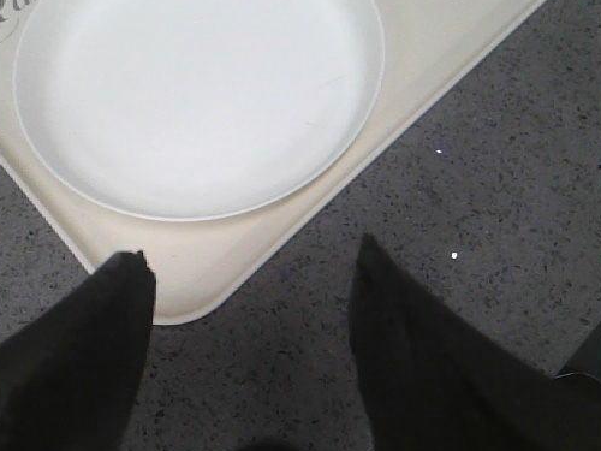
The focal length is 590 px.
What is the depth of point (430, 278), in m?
0.26
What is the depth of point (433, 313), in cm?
9.2
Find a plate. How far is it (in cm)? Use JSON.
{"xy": [198, 69], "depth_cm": 30.9}
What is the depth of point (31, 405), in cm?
7.1
